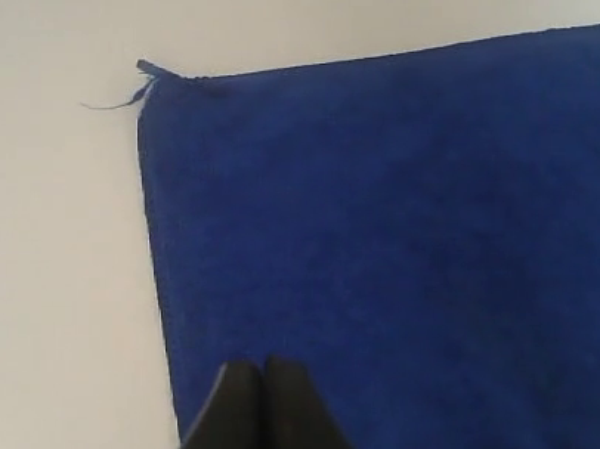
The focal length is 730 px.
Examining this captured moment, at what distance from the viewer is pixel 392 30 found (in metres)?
0.46

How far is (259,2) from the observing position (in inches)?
17.95

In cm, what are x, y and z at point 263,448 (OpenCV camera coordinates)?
(-0.5, 2.8, 9.3)

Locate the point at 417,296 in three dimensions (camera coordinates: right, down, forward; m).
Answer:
(0.060, 0.037, 0.376)

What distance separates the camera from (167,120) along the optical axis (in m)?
0.41

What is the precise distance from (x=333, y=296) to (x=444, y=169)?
0.10m

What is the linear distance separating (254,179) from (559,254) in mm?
165

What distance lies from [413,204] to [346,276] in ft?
0.19

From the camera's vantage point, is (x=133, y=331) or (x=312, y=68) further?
(x=312, y=68)

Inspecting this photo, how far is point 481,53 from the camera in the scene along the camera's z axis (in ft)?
1.47

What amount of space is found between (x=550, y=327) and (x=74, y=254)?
243 millimetres

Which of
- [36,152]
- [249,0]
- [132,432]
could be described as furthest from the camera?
[249,0]

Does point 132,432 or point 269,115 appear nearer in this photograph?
point 132,432

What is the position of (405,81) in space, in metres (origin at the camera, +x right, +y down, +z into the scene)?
(0.062, -0.084, 0.435)

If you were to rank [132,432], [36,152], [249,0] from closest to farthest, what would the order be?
[132,432] < [36,152] < [249,0]

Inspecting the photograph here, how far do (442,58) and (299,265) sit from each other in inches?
6.44

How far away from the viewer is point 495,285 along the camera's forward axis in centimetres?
38.3

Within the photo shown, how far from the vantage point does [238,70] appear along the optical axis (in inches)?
16.99

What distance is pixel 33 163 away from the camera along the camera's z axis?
1.278 ft

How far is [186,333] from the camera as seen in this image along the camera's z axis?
355 millimetres

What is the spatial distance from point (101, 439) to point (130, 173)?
0.14 metres

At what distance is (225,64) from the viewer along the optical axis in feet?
1.42
